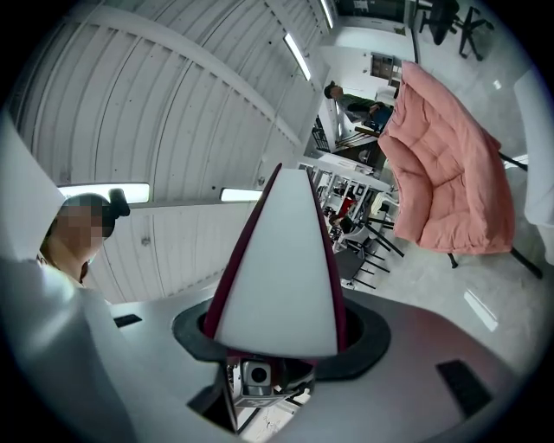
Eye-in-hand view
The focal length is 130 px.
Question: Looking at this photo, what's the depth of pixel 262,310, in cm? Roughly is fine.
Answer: 6 centimetres.

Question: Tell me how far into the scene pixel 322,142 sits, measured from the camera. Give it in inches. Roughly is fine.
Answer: That's 221 inches.

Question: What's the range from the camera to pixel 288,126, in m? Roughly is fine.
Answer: Close to 2.72 metres.

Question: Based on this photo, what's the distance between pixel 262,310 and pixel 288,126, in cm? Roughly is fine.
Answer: Just about 351 centimetres.

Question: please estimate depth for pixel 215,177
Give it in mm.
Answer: Roughly 1988 millimetres.

